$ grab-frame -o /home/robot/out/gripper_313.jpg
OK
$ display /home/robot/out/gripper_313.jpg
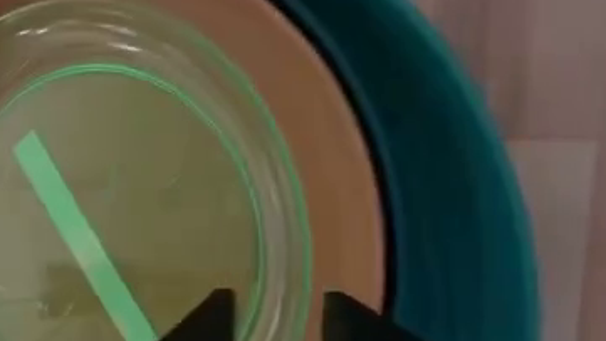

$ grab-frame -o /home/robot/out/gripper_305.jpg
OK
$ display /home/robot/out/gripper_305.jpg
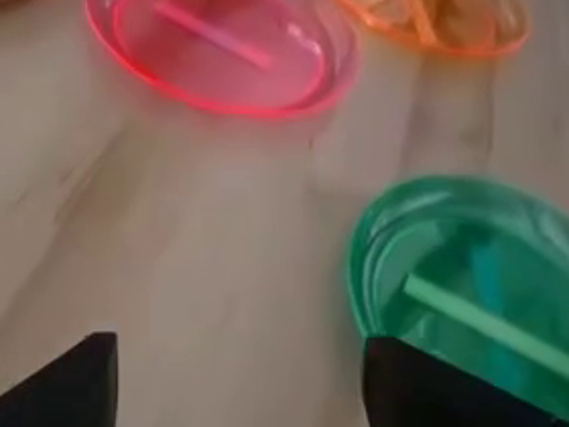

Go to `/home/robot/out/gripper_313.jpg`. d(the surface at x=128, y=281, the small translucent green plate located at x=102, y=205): 2.5 centimetres.
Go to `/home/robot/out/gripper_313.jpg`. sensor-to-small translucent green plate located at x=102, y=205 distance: 16.7 centimetres.
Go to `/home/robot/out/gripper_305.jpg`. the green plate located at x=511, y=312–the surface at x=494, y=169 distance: 10.3 centimetres.
